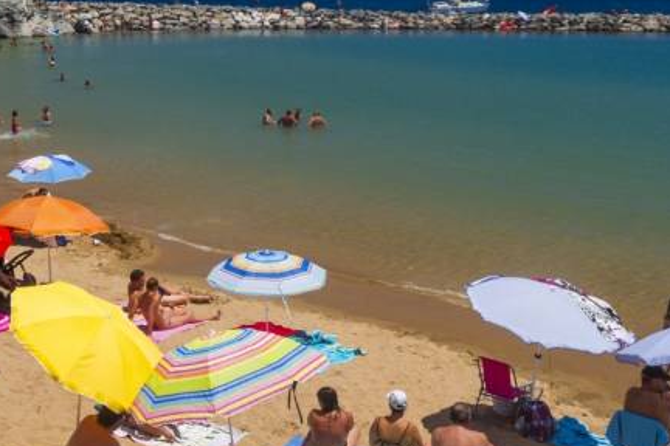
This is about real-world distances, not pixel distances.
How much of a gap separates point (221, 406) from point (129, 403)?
2.18ft

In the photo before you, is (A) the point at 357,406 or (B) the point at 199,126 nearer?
(A) the point at 357,406

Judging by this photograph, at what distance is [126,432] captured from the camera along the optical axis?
8.67m

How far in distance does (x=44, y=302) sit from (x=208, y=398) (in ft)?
5.10

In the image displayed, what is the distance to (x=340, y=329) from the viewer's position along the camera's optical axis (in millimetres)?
12228

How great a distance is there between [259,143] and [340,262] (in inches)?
447

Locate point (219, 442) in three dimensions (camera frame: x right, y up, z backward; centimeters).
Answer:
(-107, -201, -868)

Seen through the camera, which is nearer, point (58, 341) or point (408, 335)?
point (58, 341)

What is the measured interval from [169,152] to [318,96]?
45.9 ft

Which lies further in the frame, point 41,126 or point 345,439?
point 41,126

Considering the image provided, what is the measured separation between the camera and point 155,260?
15081 mm

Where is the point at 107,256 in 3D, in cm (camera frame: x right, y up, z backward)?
(-370, -55, -1493)

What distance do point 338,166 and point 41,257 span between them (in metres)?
10.2

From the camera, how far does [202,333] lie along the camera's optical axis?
11.5 meters

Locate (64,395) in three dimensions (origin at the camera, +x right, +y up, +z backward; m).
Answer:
(-2.71, -1.73, -9.26)

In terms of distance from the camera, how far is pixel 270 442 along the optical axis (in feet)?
28.7

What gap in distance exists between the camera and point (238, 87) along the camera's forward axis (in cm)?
3982

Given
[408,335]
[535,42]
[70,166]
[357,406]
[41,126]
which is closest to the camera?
[357,406]

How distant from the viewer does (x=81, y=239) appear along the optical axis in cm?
1556

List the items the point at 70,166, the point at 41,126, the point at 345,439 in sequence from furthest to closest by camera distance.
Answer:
the point at 41,126, the point at 70,166, the point at 345,439

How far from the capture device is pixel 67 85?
37.8 meters

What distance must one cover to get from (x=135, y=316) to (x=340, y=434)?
3.98 metres

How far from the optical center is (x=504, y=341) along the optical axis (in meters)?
12.4
